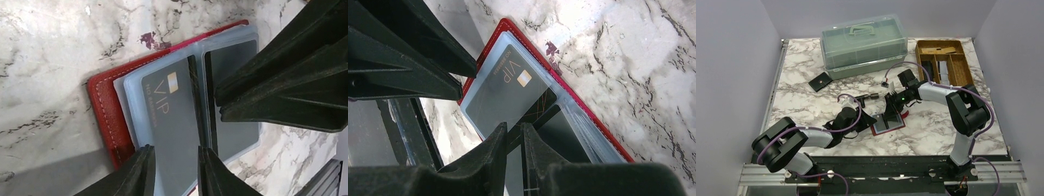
[request] how far the grey card @ (x=172, y=120) from gripper fingers
(in centimeters) Format: JSON
[reply] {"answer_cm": 2.8}
[request] Which way, and how far, should the hand shift sideways to be centered on the card holder @ (x=109, y=110)? (in centimeters) Format: JSON Positive means right.
[reply] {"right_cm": -3.2}
[request] Forward gap along the gripper's pointing direction between gripper tips and the card holder @ (x=109, y=110)? (in centimeters) Format: JSON
[reply] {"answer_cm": 1.2}
